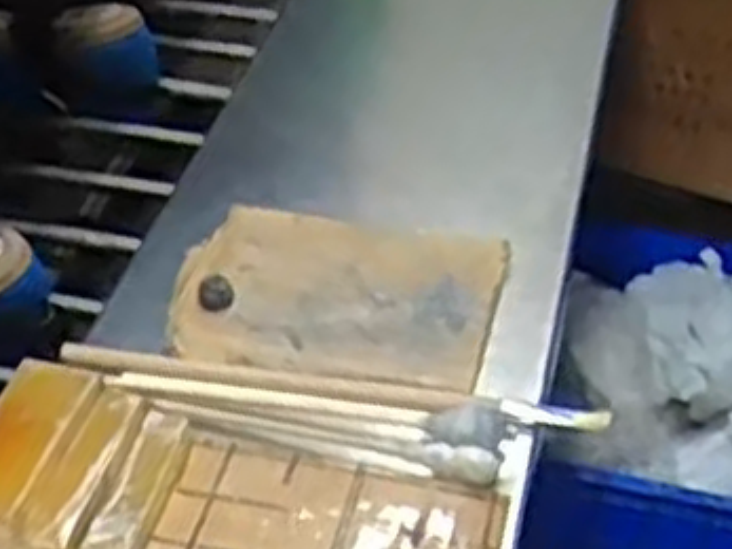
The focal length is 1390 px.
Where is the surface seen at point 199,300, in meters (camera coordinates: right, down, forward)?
(-0.088, 0.014, 0.736)

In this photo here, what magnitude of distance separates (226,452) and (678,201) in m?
1.051

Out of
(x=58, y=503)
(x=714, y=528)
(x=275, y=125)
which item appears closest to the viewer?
(x=58, y=503)

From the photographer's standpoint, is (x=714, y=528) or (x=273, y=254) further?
(x=714, y=528)

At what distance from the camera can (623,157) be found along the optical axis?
156.6cm

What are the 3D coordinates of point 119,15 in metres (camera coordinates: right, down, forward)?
(-0.173, -0.181, 0.976)

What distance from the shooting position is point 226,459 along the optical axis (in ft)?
2.126

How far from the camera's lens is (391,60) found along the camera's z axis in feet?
3.637

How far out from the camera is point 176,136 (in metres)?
0.969

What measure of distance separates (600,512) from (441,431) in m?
0.742

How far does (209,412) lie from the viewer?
0.670m

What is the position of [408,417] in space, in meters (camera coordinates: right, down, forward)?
(0.020, 0.069, 0.672)

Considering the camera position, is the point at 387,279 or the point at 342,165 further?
the point at 342,165

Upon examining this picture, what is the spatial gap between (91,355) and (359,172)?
294 millimetres

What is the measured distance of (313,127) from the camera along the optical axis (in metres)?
0.940

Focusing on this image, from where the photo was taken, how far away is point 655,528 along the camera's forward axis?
53.26 inches

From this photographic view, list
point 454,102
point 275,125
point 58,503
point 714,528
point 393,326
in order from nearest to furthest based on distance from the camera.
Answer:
1. point 58,503
2. point 393,326
3. point 275,125
4. point 454,102
5. point 714,528

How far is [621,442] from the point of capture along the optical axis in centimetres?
140.4

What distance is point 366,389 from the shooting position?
0.689 m

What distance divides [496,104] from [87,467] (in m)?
0.551

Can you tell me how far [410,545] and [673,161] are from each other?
1028 mm

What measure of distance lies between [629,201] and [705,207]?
3.36 inches

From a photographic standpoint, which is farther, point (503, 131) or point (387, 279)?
point (503, 131)
